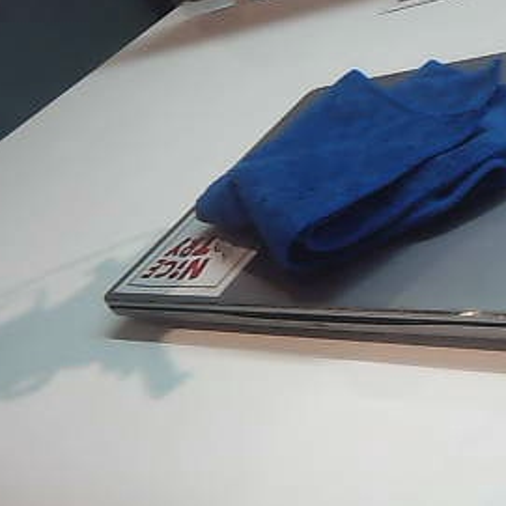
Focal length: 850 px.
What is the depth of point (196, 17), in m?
1.090
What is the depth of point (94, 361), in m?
0.457
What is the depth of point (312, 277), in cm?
39.3
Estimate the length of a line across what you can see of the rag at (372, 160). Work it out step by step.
Real size ~ 15.6 cm
Edge pixels: (244, 238), (503, 81)
Size in the image = sqrt((503 - 244)**2 + (238 - 81)**2) = 303 px
